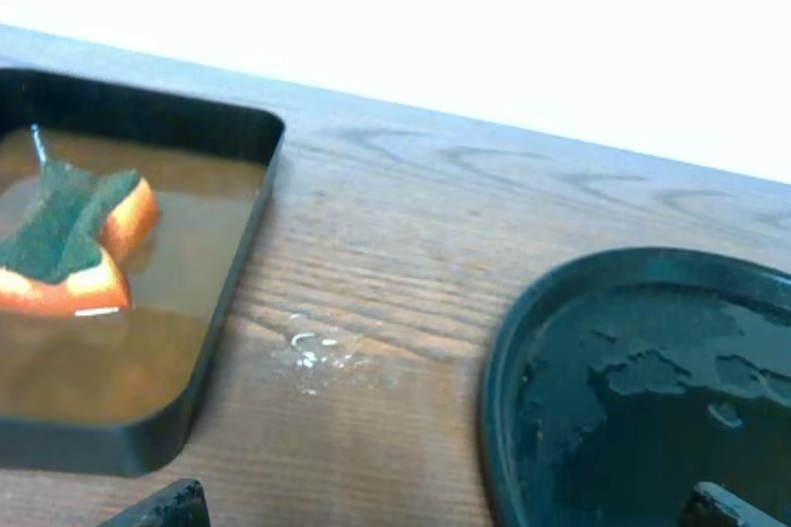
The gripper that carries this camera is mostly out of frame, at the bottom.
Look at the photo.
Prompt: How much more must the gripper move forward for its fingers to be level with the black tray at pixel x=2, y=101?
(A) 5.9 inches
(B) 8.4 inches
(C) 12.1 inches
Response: C

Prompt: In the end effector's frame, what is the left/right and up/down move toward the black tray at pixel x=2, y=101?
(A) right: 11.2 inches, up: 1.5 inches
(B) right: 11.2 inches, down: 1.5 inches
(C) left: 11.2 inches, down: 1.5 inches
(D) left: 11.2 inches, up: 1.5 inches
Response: D

